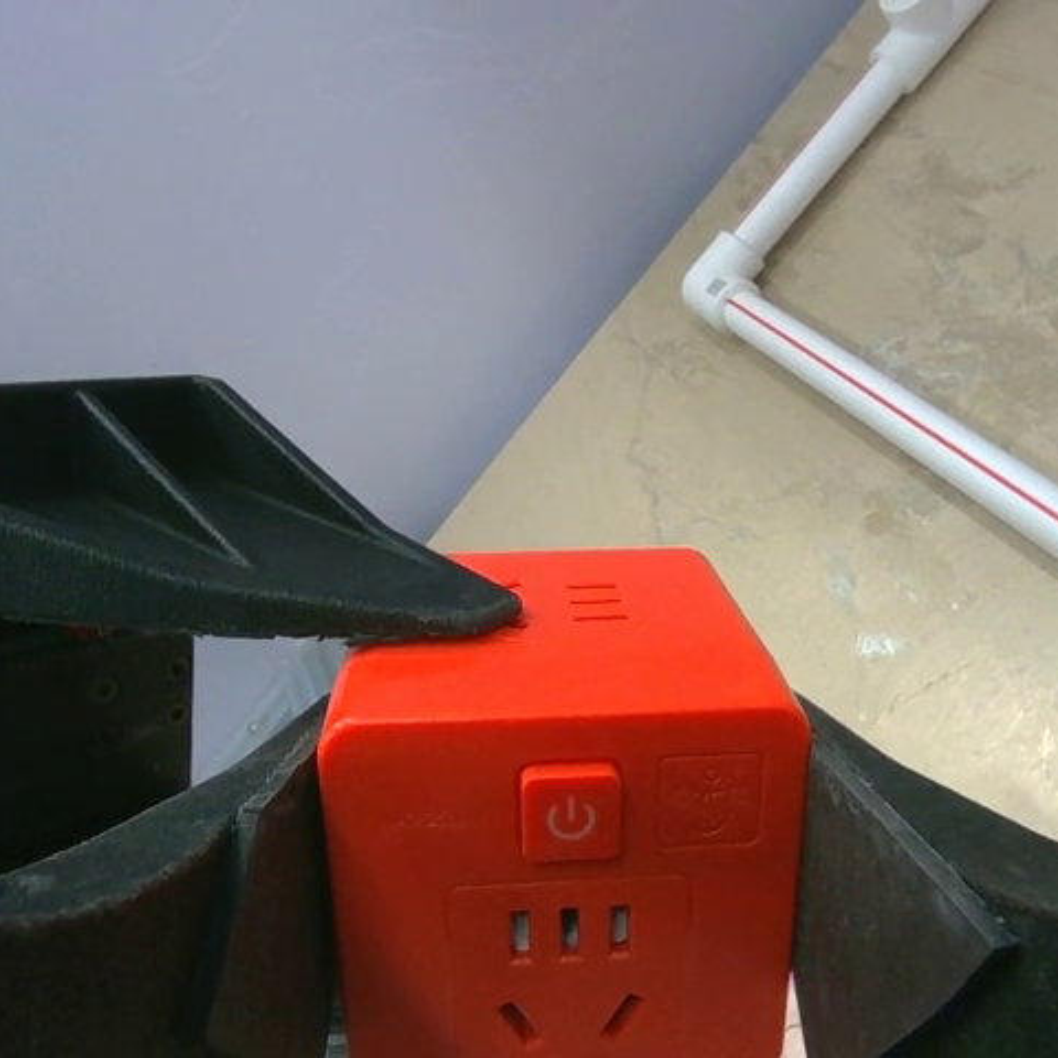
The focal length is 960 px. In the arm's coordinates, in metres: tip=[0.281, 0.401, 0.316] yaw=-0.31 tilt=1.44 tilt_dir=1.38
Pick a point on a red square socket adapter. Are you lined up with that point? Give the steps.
Red square socket adapter: at (565, 759)
Going straight down, the gripper lands at: (567, 712)
Error right in the picture ~ 0.021 m
Error up in the picture ~ -0.020 m
Picture right, in the arm's axes = (cos(yaw), sin(yaw)) = (cos(-0.31), sin(-0.31)) = (0.952, -0.305)
Picture up, in the arm's axes = (-sin(yaw), cos(yaw)) = (0.305, 0.952)
Move = error right * picture right + error up * picture up = 0.021 * (0.952, -0.305) + (-0.020) * (0.305, 0.952) = (0.014, -0.025) m
New position = tip + move = (0.281, 0.401) + (0.014, -0.025) = (0.295, 0.376) m
Distance to move = sqrt(0.014**2 + (-0.025)**2) = 0.029 m
Lined up (within 0.02 m)? 0.029 >= 0.02, so no
